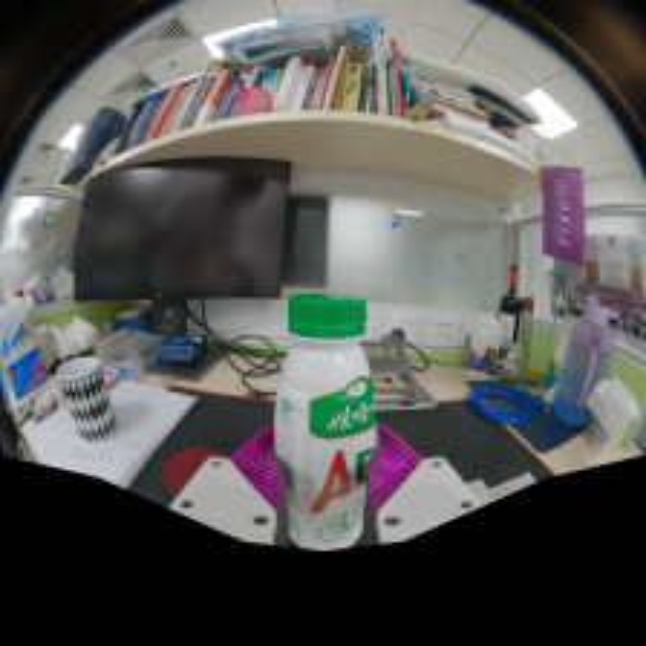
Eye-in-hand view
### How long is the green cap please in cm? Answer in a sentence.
The real-world length of the green cap comes to approximately 3.1 cm.

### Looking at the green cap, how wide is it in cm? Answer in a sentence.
To fit around the green cap, the fingers should spread 1.7 cm.

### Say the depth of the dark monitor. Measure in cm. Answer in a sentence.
The camera's distance to the dark monitor comes out to 47.7 cm.

